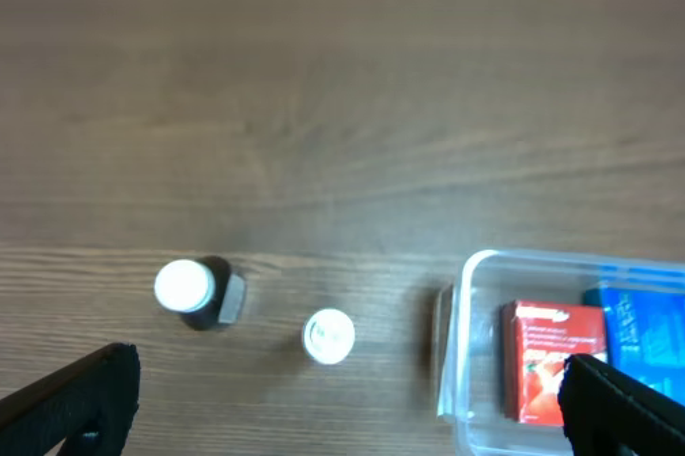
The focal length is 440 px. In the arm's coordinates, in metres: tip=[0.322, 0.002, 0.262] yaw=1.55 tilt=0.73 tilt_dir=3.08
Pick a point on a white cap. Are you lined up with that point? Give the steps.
White cap: at (329, 331)
Where the gripper would land if lowered vertically: (331, 346)
Error right in the picture: about -0.002 m
Error up in the picture: about 0.012 m
Picture right, in the arm's axes = (cos(yaw), sin(yaw)) = (cos(1.55), sin(1.55)) = (0.021, 1.000)
Picture up, in the arm's axes = (-sin(yaw), cos(yaw)) = (-1.000, 0.021)
Move = error right * picture right + error up * picture up = -0.002 * (0.021, 1.000) + 0.012 * (-1.000, 0.021) = (-0.012, -0.002) m
Goal = tip + move = (0.322, 0.002) + (-0.012, -0.002) = (0.310, 0.000) m
Distance to move = sqrt((-0.012)^2 + (-0.002)^2) = 0.012 m
Lined up (within 0.02 m)? 0.012 < 0.02, so yes
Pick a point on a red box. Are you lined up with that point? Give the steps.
Red box: at (553, 331)
Where the gripper would land if lowered vertically: (331, 346)
Error right in the picture: about 0.168 m
Error up in the picture: about 0.012 m
Picture right, in the arm's axes = (cos(yaw), sin(yaw)) = (cos(1.55), sin(1.55)) = (0.021, 1.000)
Picture up, in the arm's axes = (-sin(yaw), cos(yaw)) = (-1.000, 0.021)
Move = error right * picture right + error up * picture up = 0.168 * (0.021, 1.000) + 0.012 * (-1.000, 0.021) = (-0.008, 0.168) m
Goal = tip + move = (0.322, 0.002) + (-0.008, 0.168) = (0.314, 0.170) m
Distance to move = sqrt((-0.008)^2 + 0.168^2) = 0.168 m
Lined up (within 0.02 m)? 0.168 >= 0.02, so no
